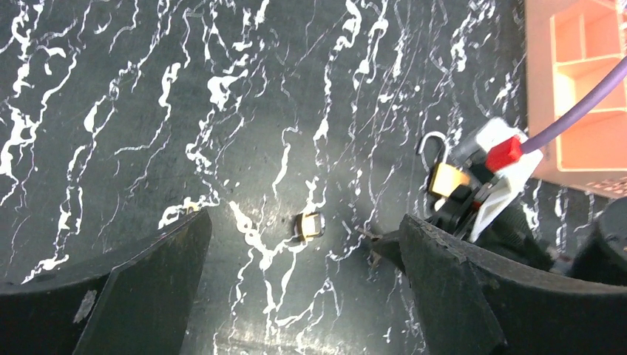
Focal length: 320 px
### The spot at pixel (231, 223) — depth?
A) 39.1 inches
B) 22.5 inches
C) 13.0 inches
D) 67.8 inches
C)

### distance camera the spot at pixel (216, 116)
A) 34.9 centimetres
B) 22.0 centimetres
A)

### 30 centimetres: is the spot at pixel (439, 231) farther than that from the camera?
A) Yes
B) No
B)

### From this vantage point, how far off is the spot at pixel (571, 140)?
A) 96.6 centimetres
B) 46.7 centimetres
B)

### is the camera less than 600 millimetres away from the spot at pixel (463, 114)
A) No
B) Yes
B)

